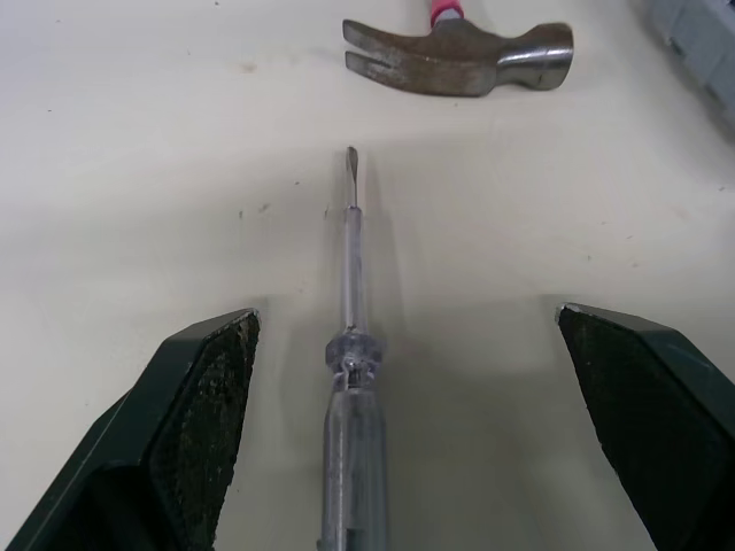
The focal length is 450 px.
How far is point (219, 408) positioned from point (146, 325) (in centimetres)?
4.2

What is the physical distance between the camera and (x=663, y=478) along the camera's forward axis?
0.07 metres

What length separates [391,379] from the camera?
0.10m

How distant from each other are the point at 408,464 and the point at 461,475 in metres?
0.01

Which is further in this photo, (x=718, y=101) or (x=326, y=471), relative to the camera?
(x=718, y=101)

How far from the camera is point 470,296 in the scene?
10.8 cm

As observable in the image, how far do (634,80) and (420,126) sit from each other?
0.07 meters

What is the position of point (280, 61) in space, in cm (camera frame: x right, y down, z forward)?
(-3.1, -7.4, 15.0)

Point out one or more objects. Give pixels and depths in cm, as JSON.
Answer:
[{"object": "screwdriver", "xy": [348, 379], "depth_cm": 9.2}]

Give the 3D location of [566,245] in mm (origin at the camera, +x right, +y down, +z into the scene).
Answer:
(50, -9, 114)

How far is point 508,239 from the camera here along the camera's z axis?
0.379ft

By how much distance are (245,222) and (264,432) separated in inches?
2.19

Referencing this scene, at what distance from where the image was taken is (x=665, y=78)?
138 millimetres

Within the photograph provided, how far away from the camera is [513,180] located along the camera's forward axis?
124 millimetres

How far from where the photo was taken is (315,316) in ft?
0.35

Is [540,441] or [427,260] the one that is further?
[427,260]

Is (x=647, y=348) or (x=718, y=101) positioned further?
(x=718, y=101)

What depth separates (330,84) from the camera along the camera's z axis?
145 mm
